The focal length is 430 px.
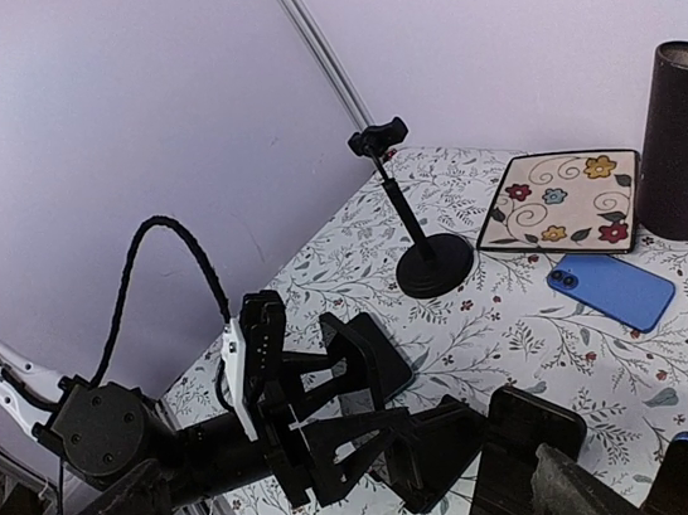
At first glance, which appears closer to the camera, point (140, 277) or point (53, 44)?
point (53, 44)

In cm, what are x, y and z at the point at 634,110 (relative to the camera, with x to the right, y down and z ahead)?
(39.6, -20.3, 47.0)

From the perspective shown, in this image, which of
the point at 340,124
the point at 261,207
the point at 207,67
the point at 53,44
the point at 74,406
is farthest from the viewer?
the point at 340,124

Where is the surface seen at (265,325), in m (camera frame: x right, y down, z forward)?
(-0.046, 0.040, 0.248)

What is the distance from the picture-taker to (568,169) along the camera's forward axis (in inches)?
22.41

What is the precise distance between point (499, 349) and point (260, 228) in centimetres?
54.7

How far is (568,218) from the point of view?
507mm

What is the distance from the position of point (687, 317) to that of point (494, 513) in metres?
0.28

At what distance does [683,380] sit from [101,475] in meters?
0.46

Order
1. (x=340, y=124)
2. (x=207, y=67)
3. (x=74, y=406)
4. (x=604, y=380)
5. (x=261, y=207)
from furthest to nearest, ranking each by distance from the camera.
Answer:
(x=340, y=124), (x=261, y=207), (x=207, y=67), (x=604, y=380), (x=74, y=406)

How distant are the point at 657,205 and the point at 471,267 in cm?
25.5

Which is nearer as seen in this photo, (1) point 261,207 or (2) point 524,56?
(2) point 524,56

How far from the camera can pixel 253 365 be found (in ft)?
0.82

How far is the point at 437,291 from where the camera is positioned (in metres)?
0.55

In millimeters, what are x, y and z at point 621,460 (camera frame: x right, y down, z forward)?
(239, 173, 286)

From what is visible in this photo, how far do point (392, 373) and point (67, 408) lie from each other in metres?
0.35

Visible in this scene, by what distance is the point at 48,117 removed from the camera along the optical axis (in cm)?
56.1

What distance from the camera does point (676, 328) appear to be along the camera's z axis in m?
0.34

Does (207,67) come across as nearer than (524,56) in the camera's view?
No

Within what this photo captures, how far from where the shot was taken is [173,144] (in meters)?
0.70

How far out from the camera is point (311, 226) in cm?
91.4

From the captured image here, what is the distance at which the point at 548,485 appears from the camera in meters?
0.08

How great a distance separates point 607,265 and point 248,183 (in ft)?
2.08
